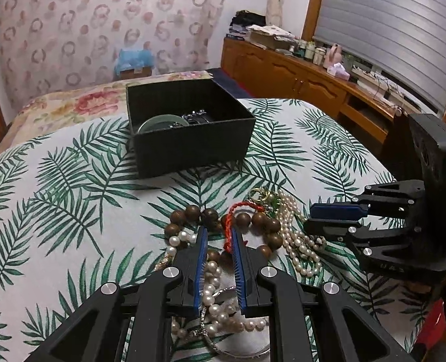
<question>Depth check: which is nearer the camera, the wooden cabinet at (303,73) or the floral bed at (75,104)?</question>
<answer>It looks like the floral bed is nearer.</answer>
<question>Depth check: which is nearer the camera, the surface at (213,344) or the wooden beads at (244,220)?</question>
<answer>It looks like the surface at (213,344) is nearer.</answer>
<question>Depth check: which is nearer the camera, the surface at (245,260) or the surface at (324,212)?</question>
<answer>It looks like the surface at (245,260) is nearer.</answer>
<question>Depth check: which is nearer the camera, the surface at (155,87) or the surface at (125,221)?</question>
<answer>It looks like the surface at (125,221) is nearer.</answer>
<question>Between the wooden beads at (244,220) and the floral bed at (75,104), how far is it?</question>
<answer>I'd say 116.7cm.</answer>
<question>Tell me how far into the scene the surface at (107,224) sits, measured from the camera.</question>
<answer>Estimated at 15.7cm.</answer>
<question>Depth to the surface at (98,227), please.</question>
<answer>About 15.3cm from the camera.</answer>
